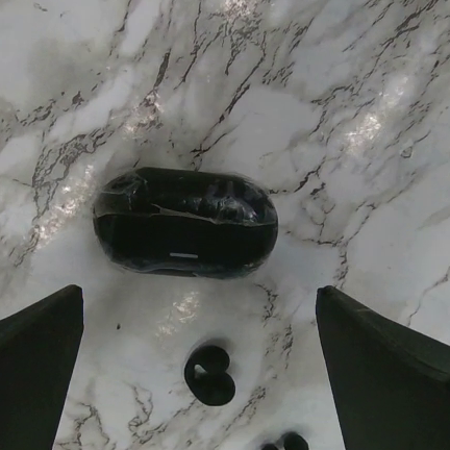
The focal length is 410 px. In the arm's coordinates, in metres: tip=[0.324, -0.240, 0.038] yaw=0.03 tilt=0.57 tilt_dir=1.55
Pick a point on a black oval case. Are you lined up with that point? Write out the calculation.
Black oval case: pixel (185, 222)
Where the gripper would land: (200, 271)
Gap right in the picture: about -0.005 m
Gap up in the picture: about 0.028 m
Picture right, in the arm's axes = (cos(yaw), sin(yaw)) = (cos(0.03), sin(0.03)) = (1.000, 0.030)
Picture up, in the arm's axes = (-sin(yaw), cos(yaw)) = (-0.030, 1.000)
Move = gap right * picture right + gap up * picture up = -0.005 * (1.000, 0.030) + 0.028 * (-0.030, 1.000) = (-0.006, 0.028) m
New position = tip + move = (0.324, -0.240) + (-0.006, 0.028) = (0.318, -0.212) m
Distance to move = sqrt((-0.006)^2 + 0.028^2) = 0.029 m
Lined up (within 0.02 m)? 0.029 >= 0.02, so no
